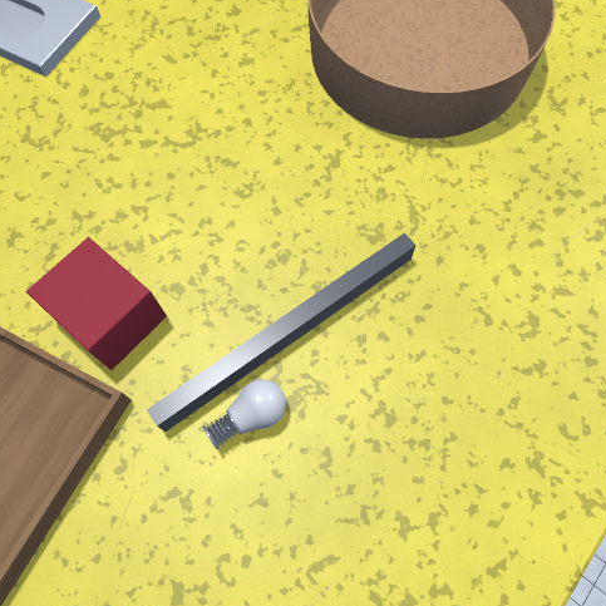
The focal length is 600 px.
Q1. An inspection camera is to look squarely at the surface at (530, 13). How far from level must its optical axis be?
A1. 3 degrees.

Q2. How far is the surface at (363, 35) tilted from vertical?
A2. 90 degrees.

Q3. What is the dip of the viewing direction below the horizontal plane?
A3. 69 degrees.

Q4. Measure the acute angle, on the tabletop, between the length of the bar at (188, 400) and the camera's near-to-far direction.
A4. 57 degrees.

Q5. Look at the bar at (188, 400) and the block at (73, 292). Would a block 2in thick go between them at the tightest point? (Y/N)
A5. N.

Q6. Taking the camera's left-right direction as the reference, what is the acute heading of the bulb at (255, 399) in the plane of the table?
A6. 33 degrees.

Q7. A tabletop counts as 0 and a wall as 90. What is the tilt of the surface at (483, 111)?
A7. 87 degrees.

